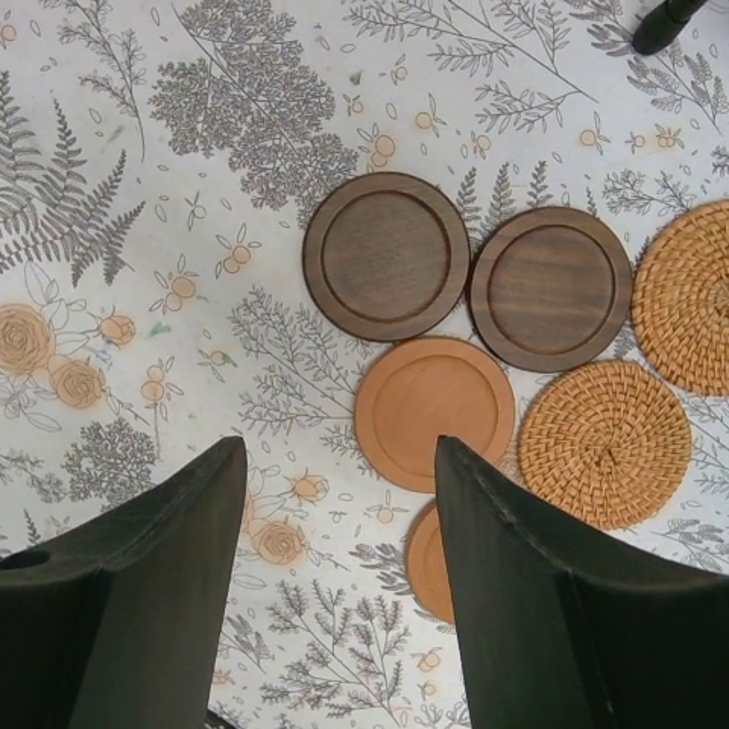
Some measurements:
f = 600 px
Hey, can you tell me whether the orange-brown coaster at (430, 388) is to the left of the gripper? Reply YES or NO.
NO

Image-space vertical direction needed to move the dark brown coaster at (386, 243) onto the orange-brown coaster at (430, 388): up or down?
down

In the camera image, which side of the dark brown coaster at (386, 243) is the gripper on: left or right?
left

